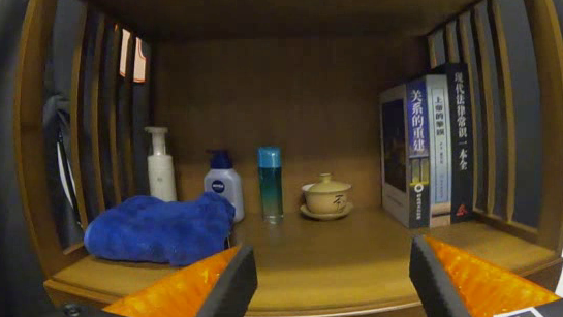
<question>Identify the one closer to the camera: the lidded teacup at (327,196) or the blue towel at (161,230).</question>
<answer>The blue towel is closest.</answer>
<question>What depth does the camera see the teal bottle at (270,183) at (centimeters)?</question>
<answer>Around 56.0 cm.</answer>
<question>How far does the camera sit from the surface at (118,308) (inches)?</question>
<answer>That's 3.7 in.</answer>
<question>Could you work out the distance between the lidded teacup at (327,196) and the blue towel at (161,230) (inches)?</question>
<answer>I'd say 10.9 in.</answer>
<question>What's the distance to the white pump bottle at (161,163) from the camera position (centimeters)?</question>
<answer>I'd say 55.6 cm.</answer>
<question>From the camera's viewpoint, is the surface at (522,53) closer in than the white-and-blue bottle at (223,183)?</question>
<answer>no</answer>
